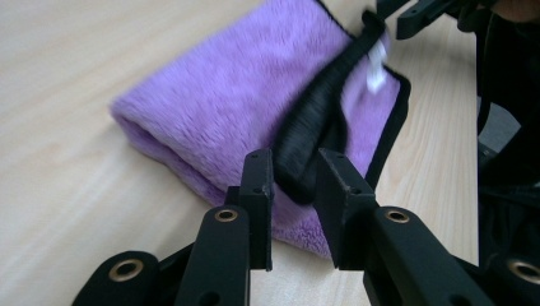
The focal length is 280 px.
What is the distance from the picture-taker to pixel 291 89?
20.0 cm

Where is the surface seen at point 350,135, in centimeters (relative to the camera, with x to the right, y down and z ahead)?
(5.8, -1.2, 19.5)

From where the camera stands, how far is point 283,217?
13.6cm

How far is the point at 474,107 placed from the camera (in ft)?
0.934

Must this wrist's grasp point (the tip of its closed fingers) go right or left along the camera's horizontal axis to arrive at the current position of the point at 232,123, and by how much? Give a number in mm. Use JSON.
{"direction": "left", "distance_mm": 32}

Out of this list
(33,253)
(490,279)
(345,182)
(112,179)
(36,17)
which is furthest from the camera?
(36,17)

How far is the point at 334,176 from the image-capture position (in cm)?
8.4

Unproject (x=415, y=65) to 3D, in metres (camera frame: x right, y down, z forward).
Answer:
(0.161, -0.095, 0.300)

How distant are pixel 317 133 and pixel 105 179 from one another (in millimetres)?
122

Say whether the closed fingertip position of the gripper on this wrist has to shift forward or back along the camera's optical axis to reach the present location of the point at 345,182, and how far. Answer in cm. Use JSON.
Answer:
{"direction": "back", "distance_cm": 3.4}

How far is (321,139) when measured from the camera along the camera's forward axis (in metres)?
0.173

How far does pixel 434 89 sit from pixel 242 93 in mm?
214

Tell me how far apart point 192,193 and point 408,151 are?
0.170 metres

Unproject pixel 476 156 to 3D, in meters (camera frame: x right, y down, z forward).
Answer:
(0.184, 0.003, 0.241)

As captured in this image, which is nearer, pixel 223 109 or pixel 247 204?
pixel 247 204

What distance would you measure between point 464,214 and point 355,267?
16.9cm

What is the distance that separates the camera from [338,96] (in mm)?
190

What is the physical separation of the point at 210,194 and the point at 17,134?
0.110 m

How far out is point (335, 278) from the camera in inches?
5.90

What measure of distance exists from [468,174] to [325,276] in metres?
0.161

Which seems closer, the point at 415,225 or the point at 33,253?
the point at 415,225

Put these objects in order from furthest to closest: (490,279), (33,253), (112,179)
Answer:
(112,179), (33,253), (490,279)

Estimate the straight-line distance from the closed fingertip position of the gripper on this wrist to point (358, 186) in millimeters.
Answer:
38

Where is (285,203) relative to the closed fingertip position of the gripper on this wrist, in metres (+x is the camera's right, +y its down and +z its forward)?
(-0.002, 0.018, 0.023)

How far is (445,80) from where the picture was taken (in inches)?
11.74

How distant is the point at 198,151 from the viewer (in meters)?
0.145
